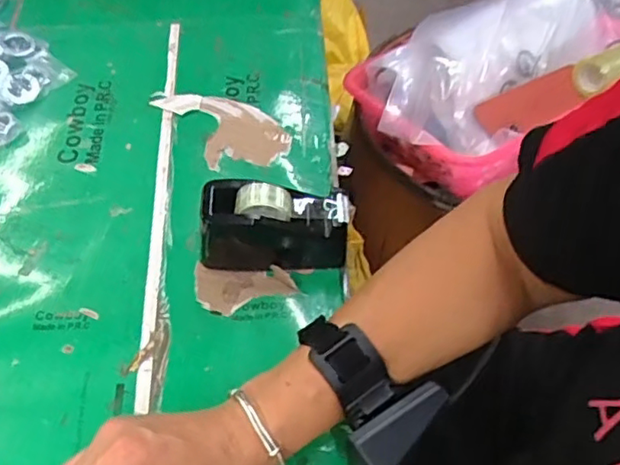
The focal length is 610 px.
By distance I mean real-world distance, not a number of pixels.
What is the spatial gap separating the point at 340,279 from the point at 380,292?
3.83 inches

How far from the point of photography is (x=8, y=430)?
40.8cm

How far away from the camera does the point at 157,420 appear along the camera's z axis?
0.34 metres

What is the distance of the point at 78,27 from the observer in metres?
0.63

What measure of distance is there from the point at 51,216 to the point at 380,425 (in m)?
0.32

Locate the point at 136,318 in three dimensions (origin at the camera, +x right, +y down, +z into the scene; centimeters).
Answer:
(-13.2, 6.5, 45.9)

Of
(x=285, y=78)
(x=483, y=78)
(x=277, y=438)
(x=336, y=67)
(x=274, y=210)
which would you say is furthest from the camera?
(x=336, y=67)

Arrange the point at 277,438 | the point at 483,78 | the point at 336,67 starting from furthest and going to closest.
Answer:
the point at 336,67, the point at 483,78, the point at 277,438

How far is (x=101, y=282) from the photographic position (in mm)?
476

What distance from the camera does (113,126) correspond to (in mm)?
560

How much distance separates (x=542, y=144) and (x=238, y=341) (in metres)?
0.25

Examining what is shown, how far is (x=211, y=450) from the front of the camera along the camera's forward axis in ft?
1.10

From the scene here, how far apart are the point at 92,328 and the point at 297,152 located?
0.23 m

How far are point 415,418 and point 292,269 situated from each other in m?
0.17

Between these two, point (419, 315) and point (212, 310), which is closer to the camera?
point (419, 315)

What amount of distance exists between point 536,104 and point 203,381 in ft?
1.70

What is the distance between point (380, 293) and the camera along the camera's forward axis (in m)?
0.40

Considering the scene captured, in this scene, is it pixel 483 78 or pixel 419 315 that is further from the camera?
pixel 483 78

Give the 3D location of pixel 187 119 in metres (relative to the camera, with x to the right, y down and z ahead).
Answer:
(-0.116, -0.107, 0.571)

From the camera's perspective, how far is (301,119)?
56.4 cm

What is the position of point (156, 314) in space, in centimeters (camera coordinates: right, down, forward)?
(-11.7, 6.3, 46.2)

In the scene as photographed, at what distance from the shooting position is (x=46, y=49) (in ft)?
1.98
